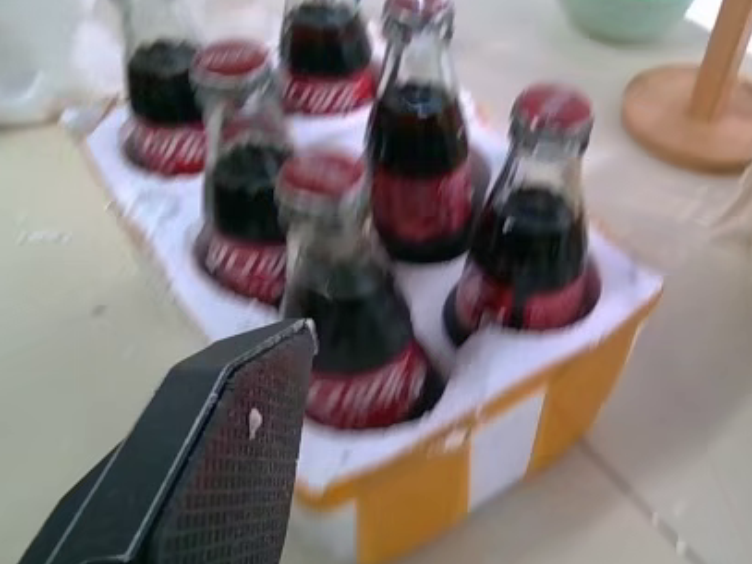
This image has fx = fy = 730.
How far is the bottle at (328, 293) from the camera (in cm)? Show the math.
Real size ≈ 3.7 cm
Edge pixels: (283, 305), (392, 278)
Size in the image = sqrt((392 - 283)^2 + (305 - 278)^2) = 112 px
Depth = focal length * real size / size in the image = 730 * 3.7 / 112 = 24.1 cm
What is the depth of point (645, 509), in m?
0.346
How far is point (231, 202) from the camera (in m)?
0.275
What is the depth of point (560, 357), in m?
0.279
